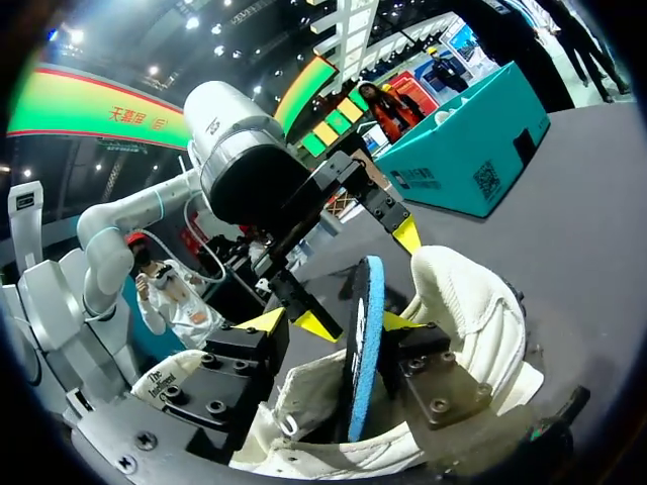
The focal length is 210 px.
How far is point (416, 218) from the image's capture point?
1.422 feet

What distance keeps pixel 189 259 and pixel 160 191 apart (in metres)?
5.146

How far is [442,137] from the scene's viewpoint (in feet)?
0.705

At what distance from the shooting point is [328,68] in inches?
218.64

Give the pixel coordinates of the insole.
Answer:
(362,338)

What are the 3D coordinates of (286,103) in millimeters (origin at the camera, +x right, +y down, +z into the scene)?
(-1387, -4275, 6088)

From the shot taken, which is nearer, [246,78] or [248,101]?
[248,101]

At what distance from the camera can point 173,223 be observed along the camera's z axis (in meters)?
4.555

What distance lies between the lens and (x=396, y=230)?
0.484 ft

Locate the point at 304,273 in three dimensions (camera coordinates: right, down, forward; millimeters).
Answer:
(-90, 154, 798)

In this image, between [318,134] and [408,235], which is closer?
[408,235]

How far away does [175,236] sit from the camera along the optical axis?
4.518 m

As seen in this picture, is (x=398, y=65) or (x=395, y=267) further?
(x=398, y=65)

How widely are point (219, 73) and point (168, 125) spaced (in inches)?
76.68

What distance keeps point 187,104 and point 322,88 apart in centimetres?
753.0

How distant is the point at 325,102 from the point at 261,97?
7.178 ft

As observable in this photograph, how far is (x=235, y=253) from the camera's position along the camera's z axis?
2.128m

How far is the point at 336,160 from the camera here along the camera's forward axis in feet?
0.532
